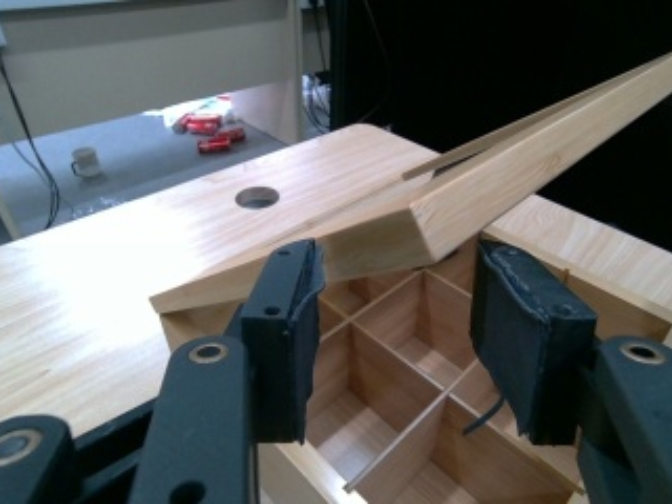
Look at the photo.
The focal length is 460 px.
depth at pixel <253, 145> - 7.2 ft
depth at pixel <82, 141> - 7.1 ft
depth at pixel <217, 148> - 7.0 ft
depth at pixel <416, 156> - 2.0 ft
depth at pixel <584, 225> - 1.5 ft
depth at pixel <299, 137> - 7.0 ft
